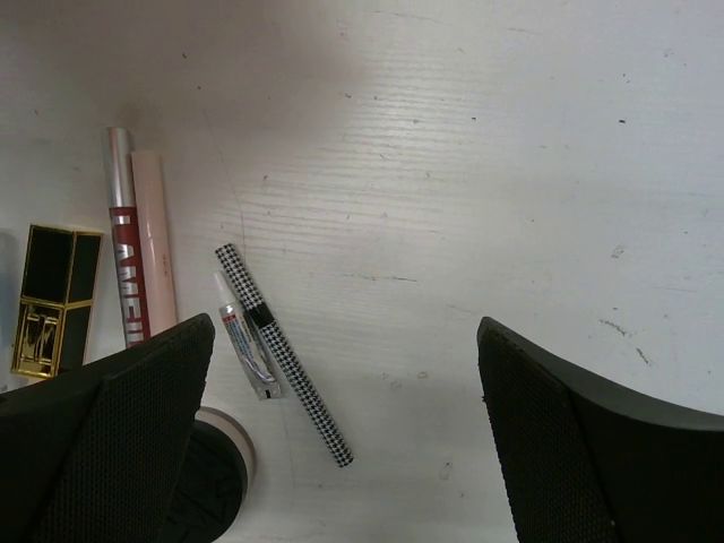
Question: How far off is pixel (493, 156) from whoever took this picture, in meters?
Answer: about 0.226m

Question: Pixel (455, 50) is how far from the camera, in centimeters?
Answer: about 22.3cm

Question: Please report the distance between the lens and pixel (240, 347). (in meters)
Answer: about 0.223m

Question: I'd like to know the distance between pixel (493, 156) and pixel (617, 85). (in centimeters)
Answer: about 7.2cm

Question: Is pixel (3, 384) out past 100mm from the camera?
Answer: yes

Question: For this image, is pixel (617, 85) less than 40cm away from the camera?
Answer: yes

